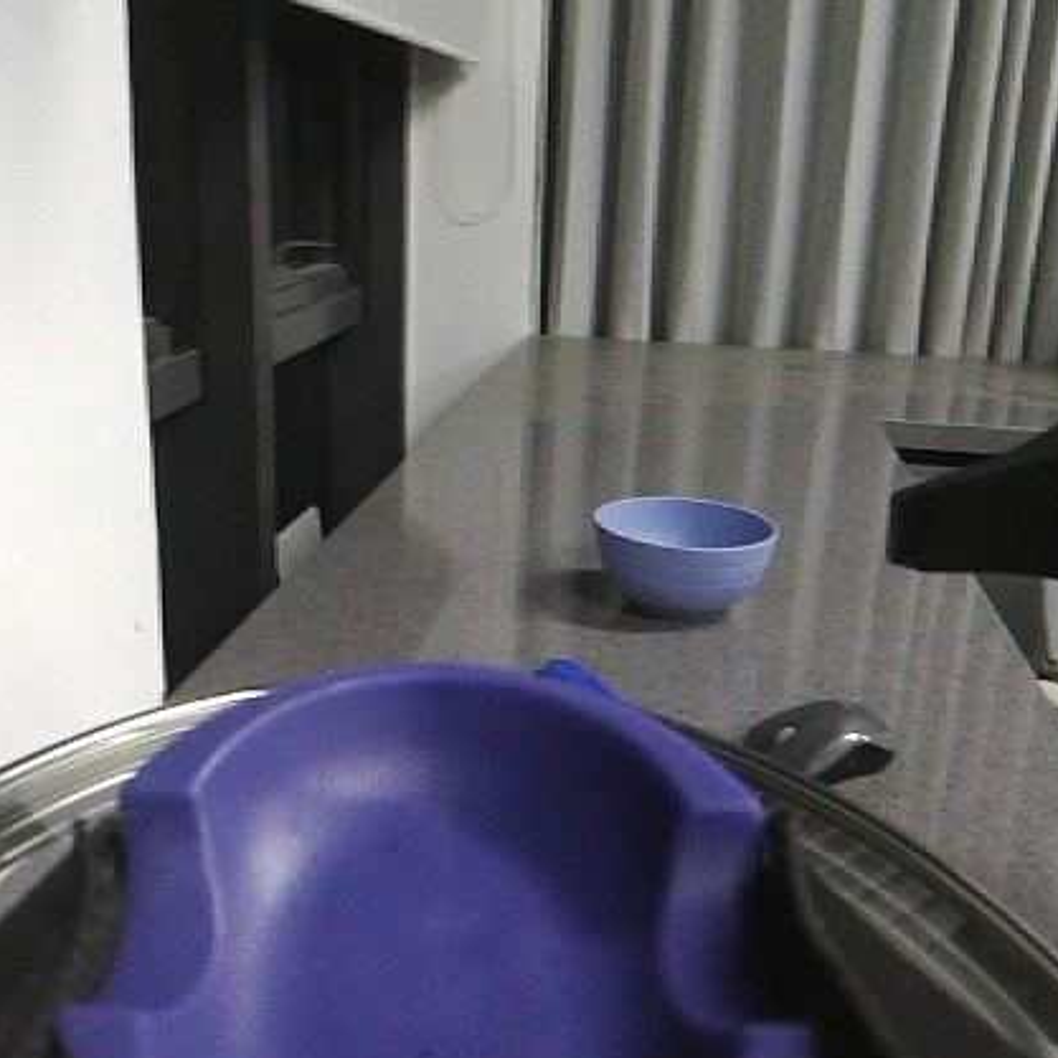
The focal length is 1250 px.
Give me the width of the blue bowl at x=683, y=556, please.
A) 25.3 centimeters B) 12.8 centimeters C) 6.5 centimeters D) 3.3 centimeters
B) 12.8 centimeters
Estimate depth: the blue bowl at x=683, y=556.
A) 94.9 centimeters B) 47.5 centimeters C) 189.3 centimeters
A) 94.9 centimeters
